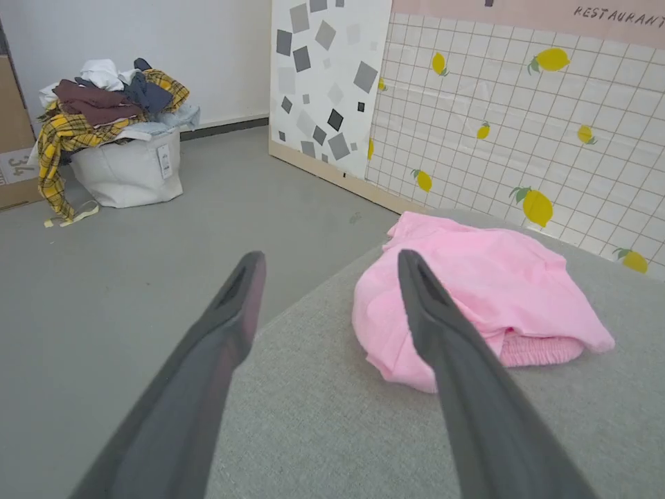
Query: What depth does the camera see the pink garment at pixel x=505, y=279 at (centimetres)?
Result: Approx. 31.1 cm.
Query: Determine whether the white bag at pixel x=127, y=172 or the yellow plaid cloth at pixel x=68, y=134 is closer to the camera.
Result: The yellow plaid cloth.
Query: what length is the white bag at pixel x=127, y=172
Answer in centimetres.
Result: Approx. 32.5 cm.
